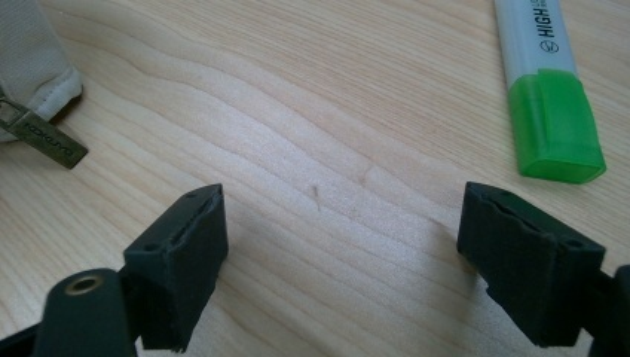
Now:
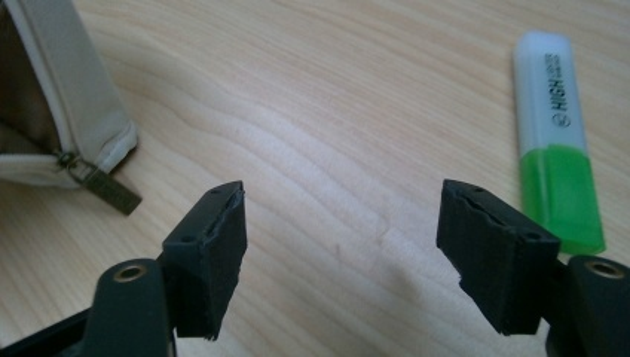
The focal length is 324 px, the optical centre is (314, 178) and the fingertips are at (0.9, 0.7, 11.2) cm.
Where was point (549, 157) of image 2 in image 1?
[539, 82]
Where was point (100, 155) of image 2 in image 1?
[33, 99]
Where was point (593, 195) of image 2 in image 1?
[590, 117]
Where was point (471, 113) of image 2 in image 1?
[454, 50]
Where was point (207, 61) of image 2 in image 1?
[163, 9]
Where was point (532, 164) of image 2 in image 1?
[522, 91]
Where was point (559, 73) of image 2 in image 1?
[543, 3]
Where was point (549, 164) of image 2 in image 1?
[540, 89]
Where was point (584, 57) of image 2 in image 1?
out of view
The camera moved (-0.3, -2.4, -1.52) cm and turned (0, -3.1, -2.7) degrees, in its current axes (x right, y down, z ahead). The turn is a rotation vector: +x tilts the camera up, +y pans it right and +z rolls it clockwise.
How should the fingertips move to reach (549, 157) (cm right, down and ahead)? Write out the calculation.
In image 1: (539, 82)
Lens distortion: small
With the camera's turn undone = (539, 82) rotated by (0, 3.1, 2.7) degrees = (571, 90)
Parallax in y = 90 - 157 = -67 px
Pixels from centre = 90 - 178 = -88 px
Depth = (focal length * move down - pixels from centre * move ahead) / parallax = (324 * (-2.4) - (-88) * (-1.52)) / (-67) = (-777.6 - 133.76) / (-67) = -911.36 / (-67) = 13.6 cm
Right of the camera = (x - centre x) * depth / focal length = (549 - 314) * 13.6 / 324 = 9.9 cm
Down from the camera = (y - centre y) * depth / focal length = (157 - 178) * 13.6 / 324 = -0.9 cm
From the fingertips = (right, down, depth) - fingertips = (9.9, -0.9, 13.6) - (0.9, 0.7, 11.2) = (9.0, -1.6, 2.4) cm
Is that point where the fingertips would close? no
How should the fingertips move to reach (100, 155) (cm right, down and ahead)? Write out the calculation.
In image 1: (33, 99)
Lens distortion: small
With the camera's turn undone = (33, 99) rotated by (0, 3.1, 2.7) degrees = (66, 90)
Parallax in y = 90 - 155 = -65 px
Pixels from centre = 90 - 178 = -88 px
Depth = (focal length * move down - pixels from centre * move ahead) / parallax = (324 * (-2.4) - (-88) * (-1.52)) / (-65) = (-777.6 - 133.76) / (-65) = -911.36 / (-65) = 14.0 cm
Right of the camera = (x - centre x) * depth / focal length = (100 - 314) * 14.0 / 324 = -9.2 cm
Down from the camera = (y - centre y) * depth / focal length = (155 - 178) * 14.0 / 324 = -1.0 cm
From the fingertips = (right, down, depth) - fingertips = (-9.2, -1.0, 14.0) - (0.9, 0.7, 11.2) = (-10.1, -1.7, 2.8) cm
Is that point where the fingertips would close? no
